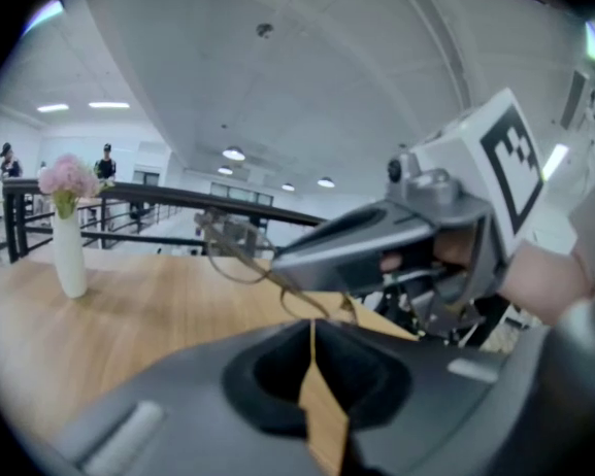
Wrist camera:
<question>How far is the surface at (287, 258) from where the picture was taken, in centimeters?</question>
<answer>11.4 cm.</answer>
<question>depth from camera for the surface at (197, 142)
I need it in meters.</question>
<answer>It's 4.159 m away.</answer>
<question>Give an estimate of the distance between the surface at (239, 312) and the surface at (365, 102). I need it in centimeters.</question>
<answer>roughly 385.9 cm</answer>
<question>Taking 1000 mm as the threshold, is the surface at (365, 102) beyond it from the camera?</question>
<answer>Yes</answer>
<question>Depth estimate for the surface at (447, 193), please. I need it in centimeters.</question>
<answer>7.0 cm.</answer>
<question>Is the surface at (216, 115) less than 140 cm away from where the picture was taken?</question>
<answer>No</answer>
